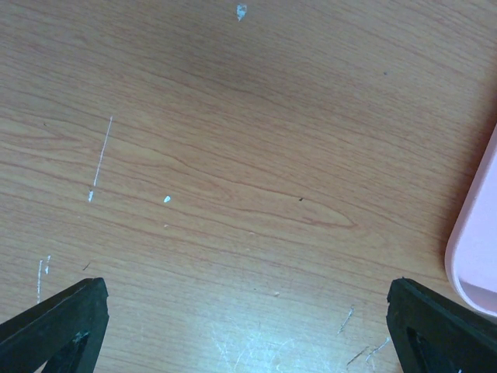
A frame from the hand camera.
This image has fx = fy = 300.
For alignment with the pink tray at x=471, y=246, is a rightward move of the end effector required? yes
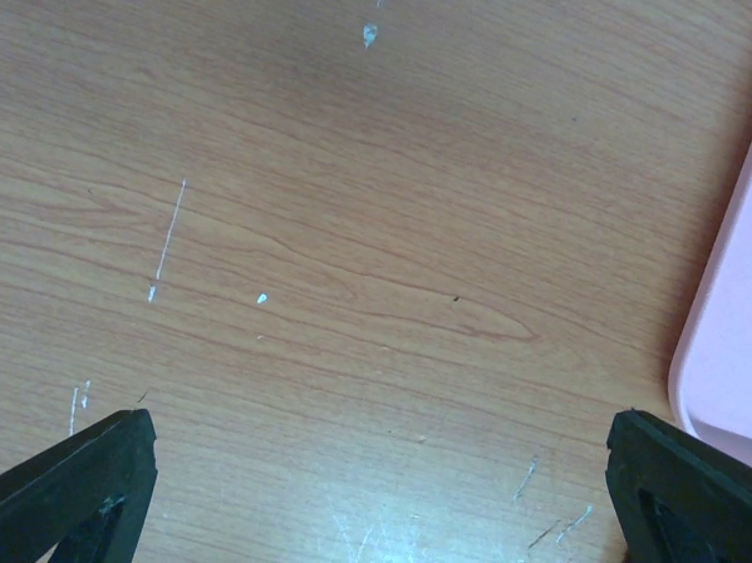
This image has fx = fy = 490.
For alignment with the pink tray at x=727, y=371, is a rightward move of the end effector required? yes
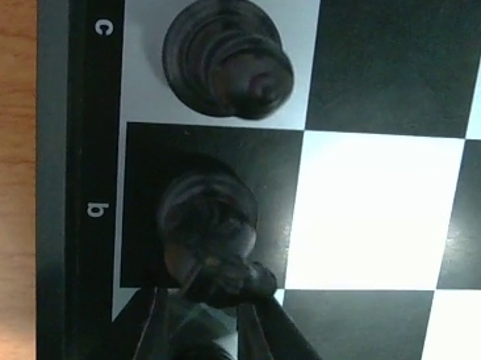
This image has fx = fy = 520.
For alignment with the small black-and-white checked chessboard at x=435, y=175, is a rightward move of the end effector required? yes
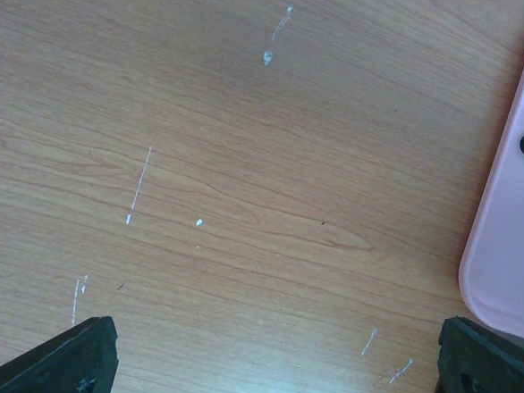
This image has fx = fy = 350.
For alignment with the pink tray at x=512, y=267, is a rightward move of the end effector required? yes
